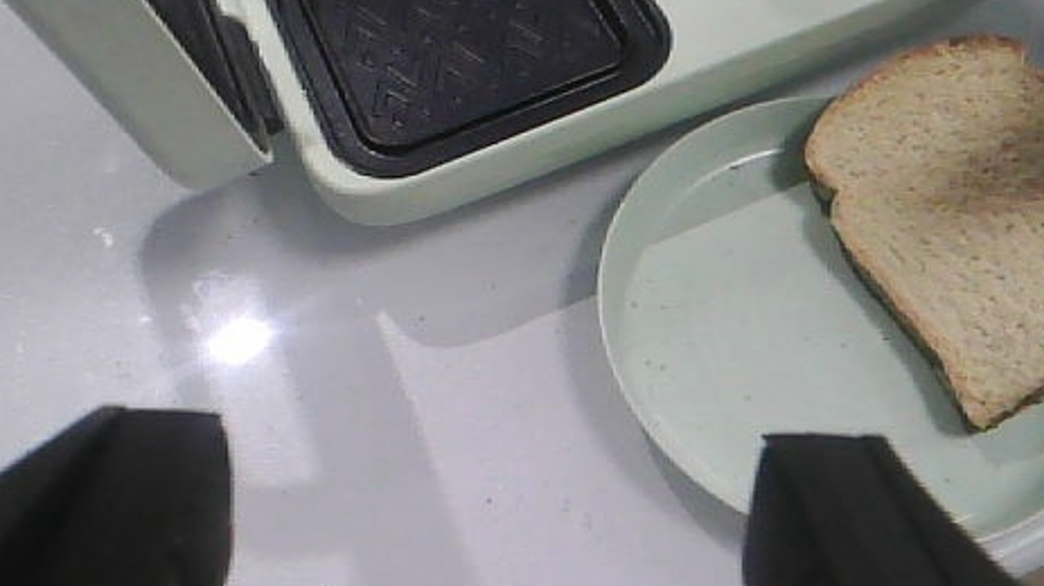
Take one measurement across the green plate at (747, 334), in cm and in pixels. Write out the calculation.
Real span ≈ 17.6 cm
Edges: (637, 184), (1025, 518)
Span in the image = √((1025 - 637)² + (518 - 184)²) = 512 px
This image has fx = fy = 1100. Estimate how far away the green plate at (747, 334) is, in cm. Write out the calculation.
Depth = focal length × real span / span in the image = 1100 × 17.6 / 512 = 37.8 cm
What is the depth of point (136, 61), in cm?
29.5
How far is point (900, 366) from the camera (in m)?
0.397
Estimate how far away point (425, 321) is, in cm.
42.9
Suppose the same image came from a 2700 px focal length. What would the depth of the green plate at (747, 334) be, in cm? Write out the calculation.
Depth = focal length × real span / span in the image = 2700 × 17.6 / 512 = 92.8 cm
